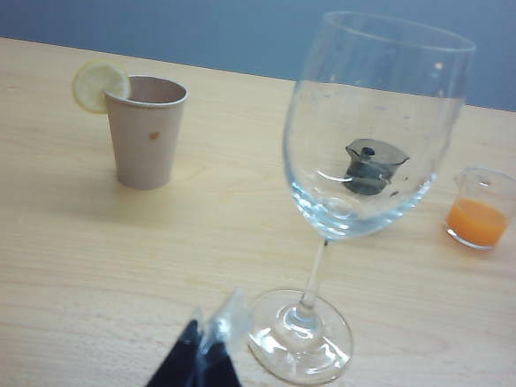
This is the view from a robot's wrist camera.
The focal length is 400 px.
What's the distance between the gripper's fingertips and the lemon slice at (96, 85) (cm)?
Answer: 29.2 centimetres in a straight line.
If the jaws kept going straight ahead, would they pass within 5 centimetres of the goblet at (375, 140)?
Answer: no
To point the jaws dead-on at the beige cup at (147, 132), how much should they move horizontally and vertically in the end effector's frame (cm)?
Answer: It's 7.6 centimetres left and 5.8 centimetres down in the gripper's frame.
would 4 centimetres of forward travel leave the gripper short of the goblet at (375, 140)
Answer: yes
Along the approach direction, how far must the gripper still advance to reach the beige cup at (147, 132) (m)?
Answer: 0.261 metres or so.
